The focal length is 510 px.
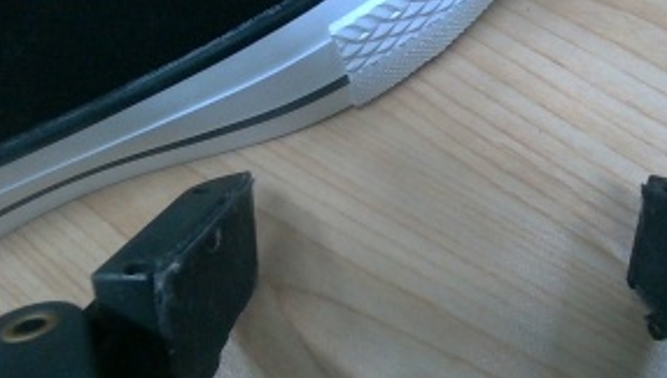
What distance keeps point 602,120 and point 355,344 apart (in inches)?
3.06

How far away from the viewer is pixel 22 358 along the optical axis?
5.9cm

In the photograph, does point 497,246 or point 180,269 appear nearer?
point 180,269

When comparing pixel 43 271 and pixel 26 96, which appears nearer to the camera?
pixel 26 96

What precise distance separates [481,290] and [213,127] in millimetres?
64

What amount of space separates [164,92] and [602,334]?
94mm

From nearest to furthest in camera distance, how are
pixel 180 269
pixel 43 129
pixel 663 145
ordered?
1. pixel 180 269
2. pixel 43 129
3. pixel 663 145

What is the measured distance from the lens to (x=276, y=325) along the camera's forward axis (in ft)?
0.334

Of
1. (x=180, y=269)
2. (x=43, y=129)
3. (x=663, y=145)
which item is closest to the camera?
(x=180, y=269)

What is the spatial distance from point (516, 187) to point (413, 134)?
0.027 metres

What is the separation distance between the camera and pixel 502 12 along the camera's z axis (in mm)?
134

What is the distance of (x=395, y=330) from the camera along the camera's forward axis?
9.9 cm

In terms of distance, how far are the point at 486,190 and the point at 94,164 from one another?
0.264ft

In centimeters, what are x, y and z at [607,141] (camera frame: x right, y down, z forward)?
(6.4, -1.1, 11.2)

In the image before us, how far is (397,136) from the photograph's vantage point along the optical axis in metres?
0.119

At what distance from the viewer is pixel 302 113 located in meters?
0.115

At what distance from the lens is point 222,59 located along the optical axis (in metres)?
0.094

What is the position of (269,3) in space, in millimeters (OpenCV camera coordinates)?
(-11, -34, 94)

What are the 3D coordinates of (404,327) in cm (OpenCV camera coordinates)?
(1.4, 2.7, 9.9)

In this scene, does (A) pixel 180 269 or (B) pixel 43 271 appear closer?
(A) pixel 180 269

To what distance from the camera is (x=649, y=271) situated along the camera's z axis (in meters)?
0.079

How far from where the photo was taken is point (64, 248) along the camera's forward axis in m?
0.115

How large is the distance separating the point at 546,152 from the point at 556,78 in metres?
0.023
